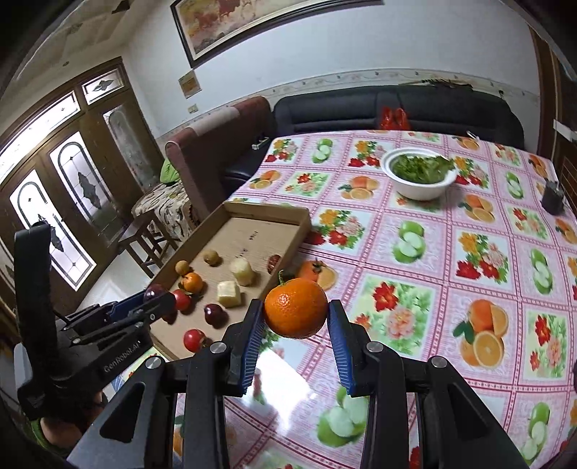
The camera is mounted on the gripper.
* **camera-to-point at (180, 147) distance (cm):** 111.0
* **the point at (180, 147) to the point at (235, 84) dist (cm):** 110.8
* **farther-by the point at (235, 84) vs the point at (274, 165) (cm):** 106.9
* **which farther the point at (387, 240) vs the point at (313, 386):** point at (387, 240)
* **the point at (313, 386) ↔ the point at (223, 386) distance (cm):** 17.3
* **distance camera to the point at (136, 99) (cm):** 204.0
